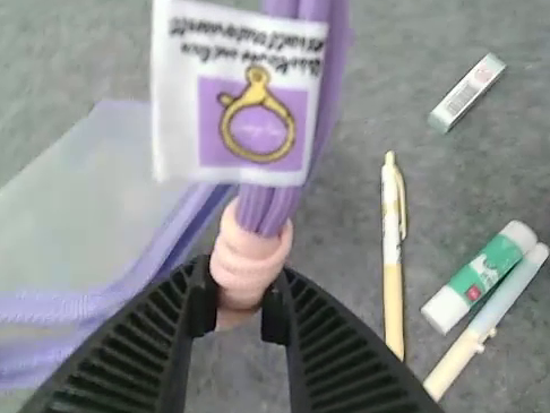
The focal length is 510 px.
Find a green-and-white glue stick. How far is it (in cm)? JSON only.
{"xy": [474, 281], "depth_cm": 30.8}
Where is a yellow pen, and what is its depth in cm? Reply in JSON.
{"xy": [394, 186], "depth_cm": 34.5}
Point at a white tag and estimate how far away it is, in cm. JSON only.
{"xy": [235, 72], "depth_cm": 8.0}
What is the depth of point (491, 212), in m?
0.337
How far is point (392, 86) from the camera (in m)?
0.375
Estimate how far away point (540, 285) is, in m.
0.319
